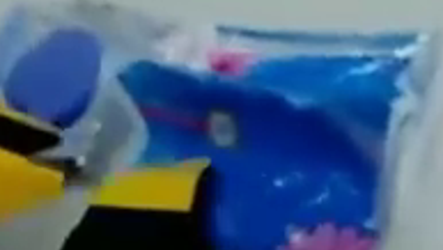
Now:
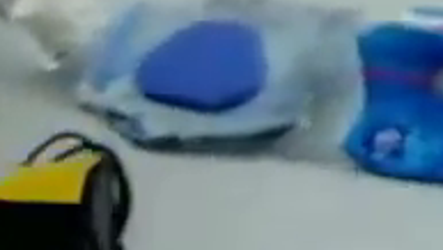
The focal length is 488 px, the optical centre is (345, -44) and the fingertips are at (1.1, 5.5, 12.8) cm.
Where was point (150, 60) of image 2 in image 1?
[15, 71]
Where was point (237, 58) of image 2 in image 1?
[77, 71]
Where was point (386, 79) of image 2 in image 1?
[162, 119]
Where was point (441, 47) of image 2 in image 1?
[200, 91]
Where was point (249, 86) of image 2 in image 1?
[74, 104]
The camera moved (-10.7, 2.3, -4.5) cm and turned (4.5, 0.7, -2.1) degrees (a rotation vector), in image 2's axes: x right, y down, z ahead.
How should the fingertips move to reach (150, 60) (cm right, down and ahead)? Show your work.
Match in image 1: (15, 71)
Lens distortion: too large to triangulate
Depth ≈ 33.1 cm
Right of the camera ≈ -14.3 cm
Down from the camera ≈ 7.6 cm
From the fingertips = (right, down, depth) - fingertips = (-14.3, 7.6, 33.1) - (1.1, 5.5, 12.8) = (-15.4, 2.1, 20.3) cm
If I closed now, would that point be between the fingertips? no
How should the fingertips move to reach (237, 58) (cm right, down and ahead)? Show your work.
Match in image 1: (77, 71)
Lens distortion: too large to triangulate
Depth ≈ 30.4 cm
Right of the camera ≈ -7.0 cm
Down from the camera ≈ 6.6 cm
From the fingertips = (right, down, depth) - fingertips = (-7.0, 6.6, 30.4) - (1.1, 5.5, 12.8) = (-8.1, 1.1, 17.6) cm
If I closed now, would that point be between the fingertips? no
